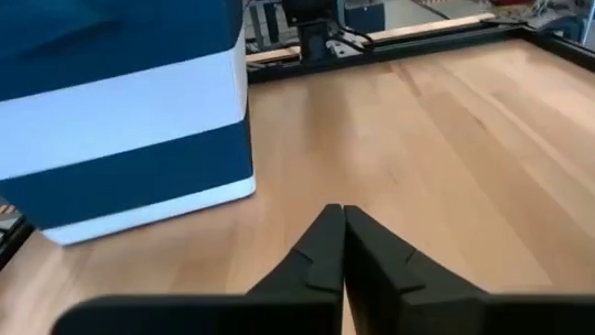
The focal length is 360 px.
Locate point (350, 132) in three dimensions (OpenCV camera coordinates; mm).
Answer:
(72, -46, 476)

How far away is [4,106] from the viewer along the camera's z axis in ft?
0.91

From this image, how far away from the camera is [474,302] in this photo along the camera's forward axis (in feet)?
0.12

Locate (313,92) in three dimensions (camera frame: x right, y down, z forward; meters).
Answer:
(0.028, -0.130, 0.618)

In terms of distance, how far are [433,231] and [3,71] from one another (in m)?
0.35

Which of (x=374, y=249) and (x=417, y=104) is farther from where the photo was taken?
(x=417, y=104)

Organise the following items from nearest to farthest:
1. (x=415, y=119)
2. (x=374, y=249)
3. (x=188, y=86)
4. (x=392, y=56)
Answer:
1. (x=374, y=249)
2. (x=188, y=86)
3. (x=415, y=119)
4. (x=392, y=56)

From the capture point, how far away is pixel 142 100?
0.30m

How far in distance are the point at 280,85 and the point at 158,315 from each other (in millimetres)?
660

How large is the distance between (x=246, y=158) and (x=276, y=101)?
26.7 cm

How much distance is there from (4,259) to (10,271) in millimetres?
19

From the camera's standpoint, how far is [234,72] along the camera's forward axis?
0.30m

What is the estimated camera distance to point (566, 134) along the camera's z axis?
384mm

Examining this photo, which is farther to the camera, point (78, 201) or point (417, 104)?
point (417, 104)

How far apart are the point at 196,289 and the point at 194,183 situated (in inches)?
4.29

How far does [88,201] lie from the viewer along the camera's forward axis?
0.35 m

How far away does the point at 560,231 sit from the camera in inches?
10.93

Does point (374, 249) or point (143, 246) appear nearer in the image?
point (374, 249)

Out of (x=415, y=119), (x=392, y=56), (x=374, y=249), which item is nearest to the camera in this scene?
(x=374, y=249)

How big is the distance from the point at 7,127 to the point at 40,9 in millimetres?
105

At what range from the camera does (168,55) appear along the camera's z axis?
28.2 cm

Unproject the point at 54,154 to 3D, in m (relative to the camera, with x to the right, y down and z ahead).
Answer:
(-0.210, -0.011, 0.314)

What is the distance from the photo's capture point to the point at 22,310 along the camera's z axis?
31.6 centimetres
